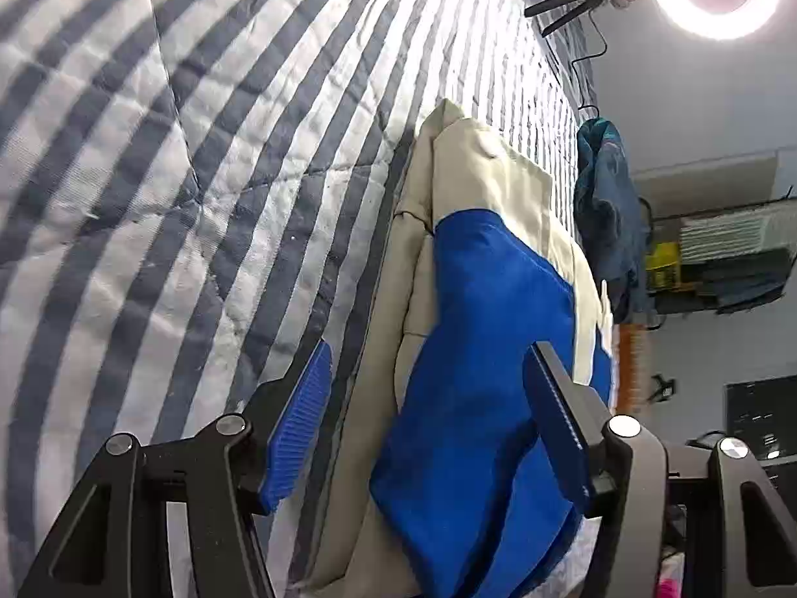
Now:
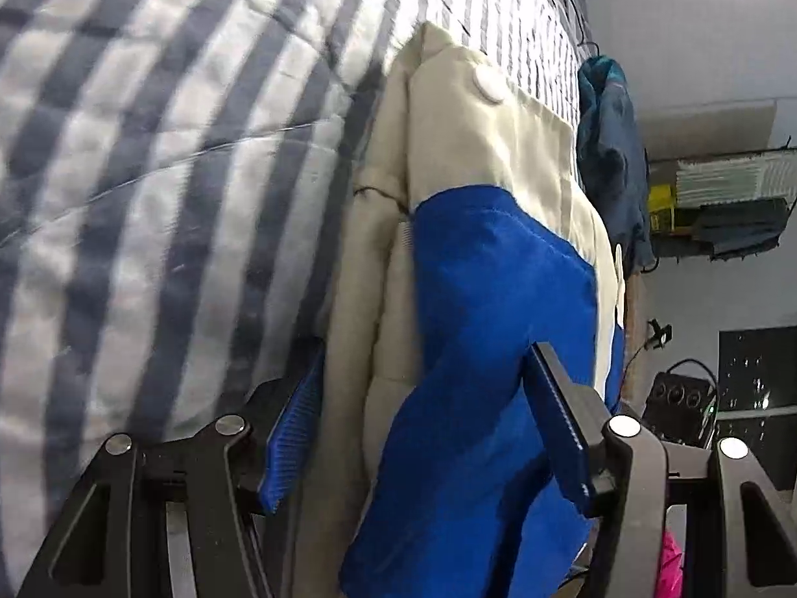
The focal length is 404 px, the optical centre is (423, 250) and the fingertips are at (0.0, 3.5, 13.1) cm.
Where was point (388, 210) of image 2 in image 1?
[417, 228]
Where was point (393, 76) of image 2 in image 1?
[421, 137]
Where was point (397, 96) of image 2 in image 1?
[425, 151]
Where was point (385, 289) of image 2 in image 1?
[416, 282]
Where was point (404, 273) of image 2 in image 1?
[427, 271]
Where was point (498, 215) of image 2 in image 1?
[489, 227]
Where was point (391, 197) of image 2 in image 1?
[420, 219]
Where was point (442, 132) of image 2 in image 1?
[454, 175]
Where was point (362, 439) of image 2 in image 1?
[394, 383]
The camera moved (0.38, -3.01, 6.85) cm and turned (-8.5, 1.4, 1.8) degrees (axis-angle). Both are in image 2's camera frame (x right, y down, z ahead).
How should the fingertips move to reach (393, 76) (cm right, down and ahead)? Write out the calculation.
In image 1: (421, 137)
Lens distortion: too large to triangulate
Depth by eye ≈ 15.5 cm
Right of the camera ≈ -1.2 cm
Down from the camera ≈ -7.2 cm
From the fingertips = (right, down, depth) - fingertips = (-1.2, -7.2, 15.5) - (0.0, 3.5, 13.1) = (-1.2, -10.7, 2.4) cm
Would the fingertips close on that exact spot? no
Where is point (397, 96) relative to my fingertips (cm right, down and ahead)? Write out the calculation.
In image 1: (425, 151)
Lens distortion: too large to triangulate
Depth by eye ≈ 15.1 cm
Right of the camera ≈ -1.0 cm
Down from the camera ≈ -6.1 cm
From the fingertips = (right, down, depth) - fingertips = (-1.0, -6.1, 15.1) - (0.0, 3.5, 13.1) = (-1.0, -9.6, 2.0) cm
Would the fingertips close on that exact spot? no
